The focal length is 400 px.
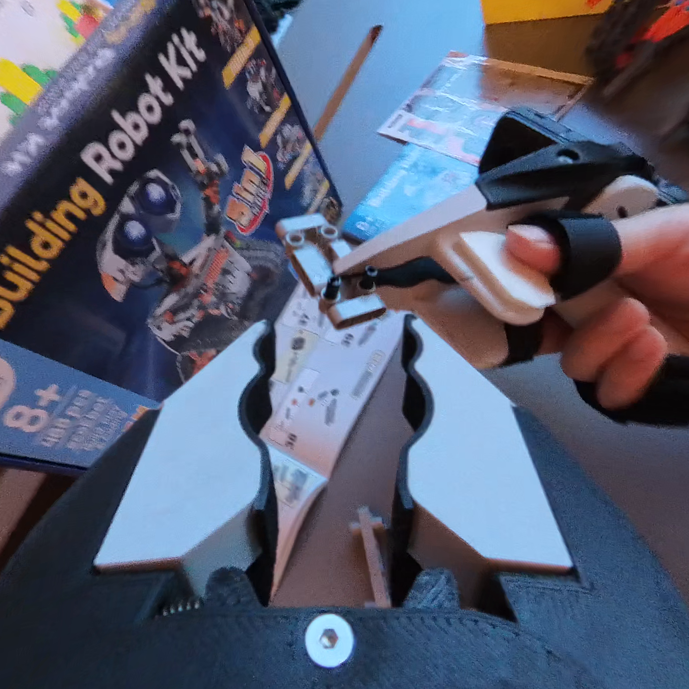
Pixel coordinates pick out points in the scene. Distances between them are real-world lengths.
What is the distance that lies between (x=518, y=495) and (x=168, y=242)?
26.5cm

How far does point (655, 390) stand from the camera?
15.4 centimetres

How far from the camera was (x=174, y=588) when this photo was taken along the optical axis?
0.200ft

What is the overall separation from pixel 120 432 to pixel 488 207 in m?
0.276

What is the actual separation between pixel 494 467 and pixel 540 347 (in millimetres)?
136

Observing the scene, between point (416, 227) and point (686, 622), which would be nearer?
point (686, 622)

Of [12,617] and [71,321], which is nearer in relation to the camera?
[12,617]

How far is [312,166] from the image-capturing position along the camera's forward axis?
14.49 inches

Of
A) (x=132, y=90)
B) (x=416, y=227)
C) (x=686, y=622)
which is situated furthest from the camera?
(x=132, y=90)

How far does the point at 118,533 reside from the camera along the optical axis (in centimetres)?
6.5

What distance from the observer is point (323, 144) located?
0.492 m

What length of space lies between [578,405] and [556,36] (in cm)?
39.6

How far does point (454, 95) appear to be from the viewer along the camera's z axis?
444 millimetres

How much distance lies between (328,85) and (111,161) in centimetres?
40.8

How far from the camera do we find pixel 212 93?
0.265 metres

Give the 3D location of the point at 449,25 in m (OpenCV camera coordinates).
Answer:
(0.126, -0.383, 0.503)

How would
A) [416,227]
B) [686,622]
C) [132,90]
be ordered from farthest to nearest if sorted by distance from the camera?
1. [132,90]
2. [416,227]
3. [686,622]

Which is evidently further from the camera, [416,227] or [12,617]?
[416,227]

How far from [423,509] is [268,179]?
31.1cm

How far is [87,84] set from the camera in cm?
21.9

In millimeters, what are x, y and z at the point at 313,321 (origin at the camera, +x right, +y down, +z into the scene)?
(-30, -21, 383)

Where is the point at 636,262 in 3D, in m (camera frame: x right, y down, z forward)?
(0.106, -0.030, 0.150)

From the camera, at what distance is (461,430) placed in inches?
3.39
